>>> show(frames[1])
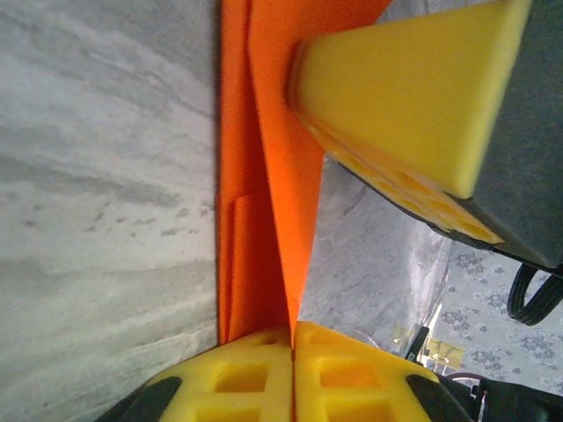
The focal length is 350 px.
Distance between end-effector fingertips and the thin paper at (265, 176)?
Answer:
~1.8 inches
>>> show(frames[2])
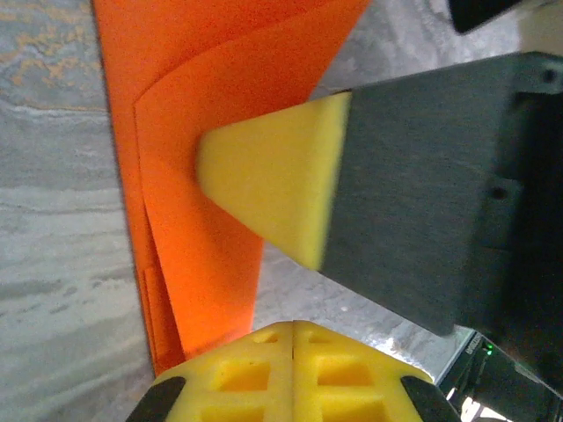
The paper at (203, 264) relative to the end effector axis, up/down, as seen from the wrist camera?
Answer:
up: 0.6 inches
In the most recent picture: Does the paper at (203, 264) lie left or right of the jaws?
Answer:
left
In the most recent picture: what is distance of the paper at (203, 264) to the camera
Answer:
~3.8 inches
